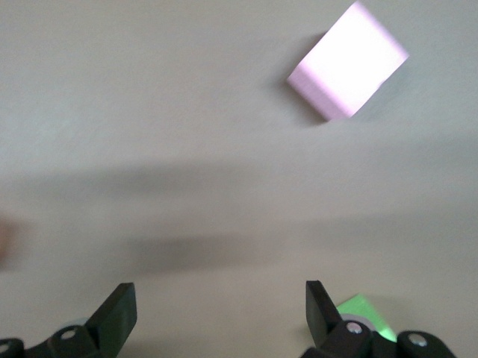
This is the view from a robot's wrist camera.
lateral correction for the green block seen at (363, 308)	right
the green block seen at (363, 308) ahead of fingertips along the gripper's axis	123 millimetres
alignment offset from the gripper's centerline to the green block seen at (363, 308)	right by 139 millimetres; down by 89 millimetres
